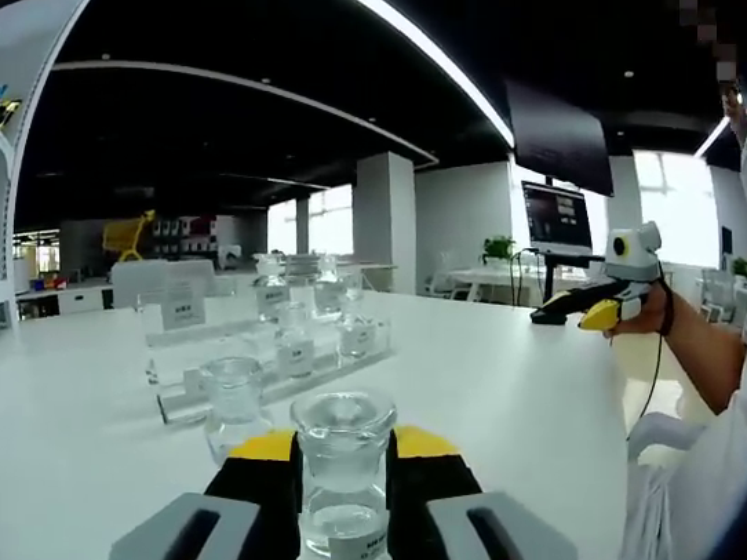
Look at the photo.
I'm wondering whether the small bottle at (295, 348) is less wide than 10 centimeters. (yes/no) Yes.
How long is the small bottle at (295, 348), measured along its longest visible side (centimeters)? Somewhere around 8.9 centimeters.
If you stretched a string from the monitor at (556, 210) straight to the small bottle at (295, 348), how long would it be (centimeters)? Looks like 101.6 centimeters.
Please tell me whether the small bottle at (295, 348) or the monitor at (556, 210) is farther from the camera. The monitor sits farther back.
